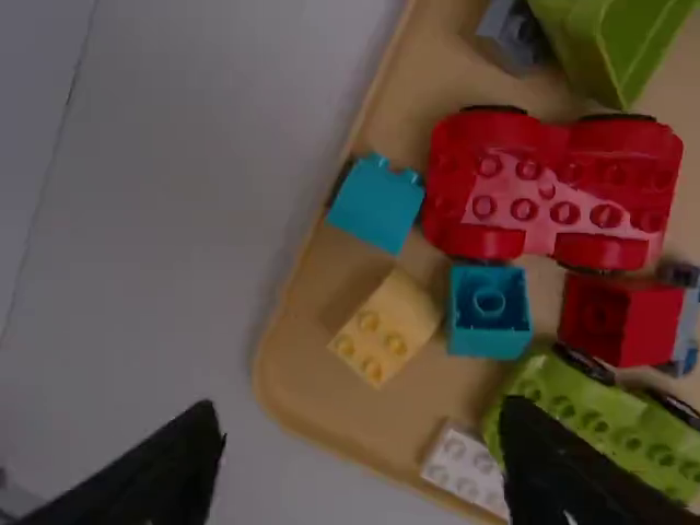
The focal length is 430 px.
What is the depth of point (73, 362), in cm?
24.2
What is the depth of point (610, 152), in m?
0.16
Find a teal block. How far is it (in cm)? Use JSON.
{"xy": [489, 312], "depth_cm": 18.1}
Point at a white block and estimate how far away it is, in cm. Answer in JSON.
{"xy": [465, 471], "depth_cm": 21.5}
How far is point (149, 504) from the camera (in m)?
0.07
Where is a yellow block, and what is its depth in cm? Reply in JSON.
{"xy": [385, 329], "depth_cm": 19.4}
